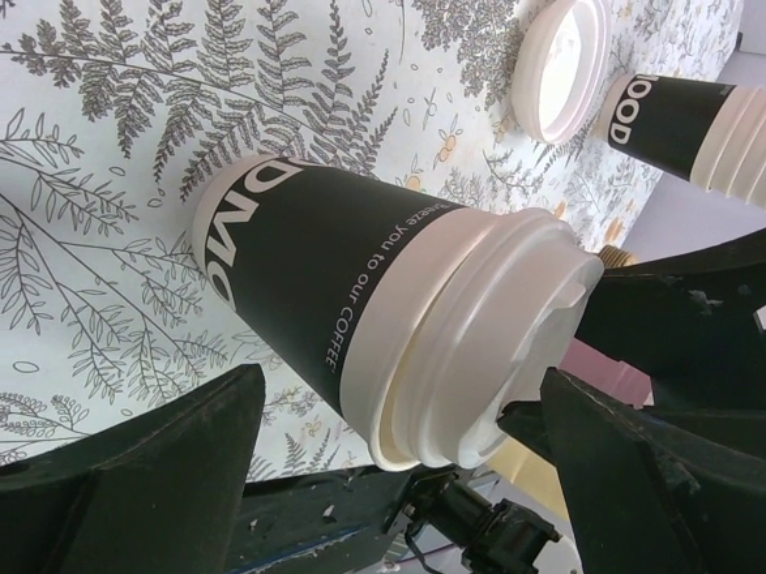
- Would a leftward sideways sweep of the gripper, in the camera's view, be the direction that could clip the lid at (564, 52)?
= no
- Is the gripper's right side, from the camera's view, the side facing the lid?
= yes
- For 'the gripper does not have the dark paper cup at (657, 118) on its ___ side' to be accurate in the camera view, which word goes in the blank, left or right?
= left
